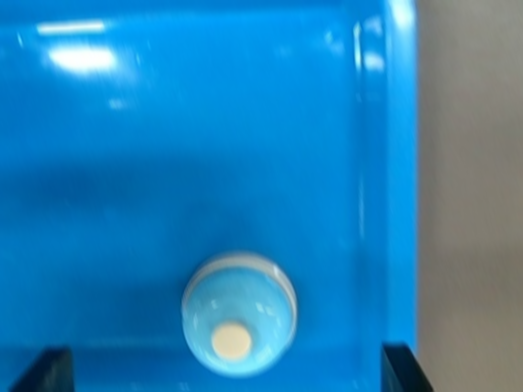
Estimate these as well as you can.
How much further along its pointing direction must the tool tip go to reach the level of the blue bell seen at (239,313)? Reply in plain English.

I'd say 3.9 inches.

